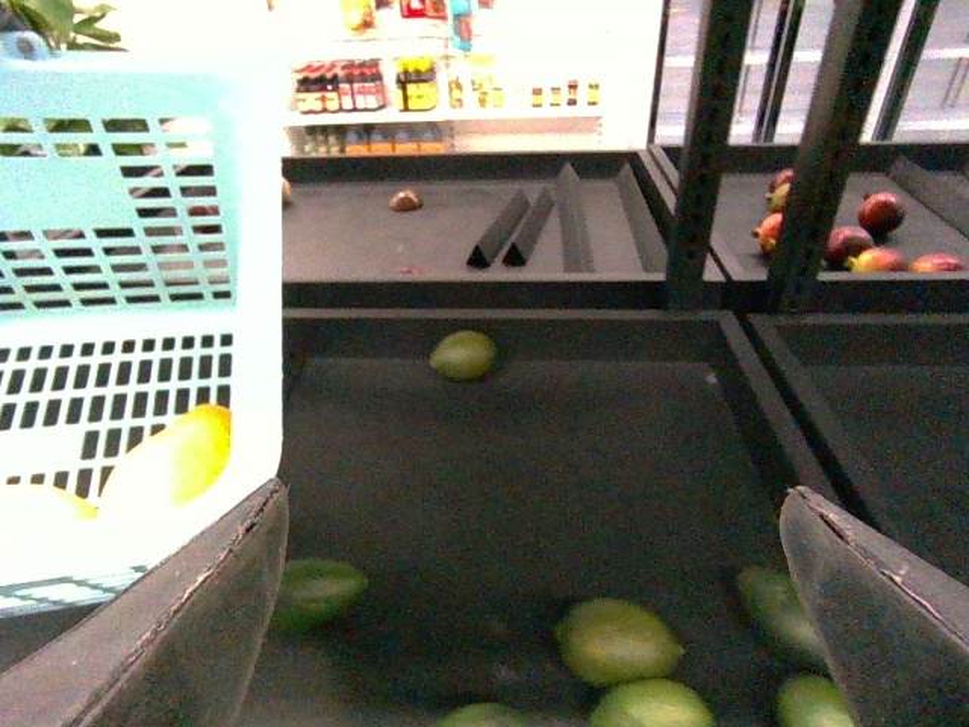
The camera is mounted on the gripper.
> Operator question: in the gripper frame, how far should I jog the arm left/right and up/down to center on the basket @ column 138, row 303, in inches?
Left 10.3 inches; down 4.2 inches
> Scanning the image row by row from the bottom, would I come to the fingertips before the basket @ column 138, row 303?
Yes
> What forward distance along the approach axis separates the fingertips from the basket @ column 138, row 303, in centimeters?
~32.6 centimeters
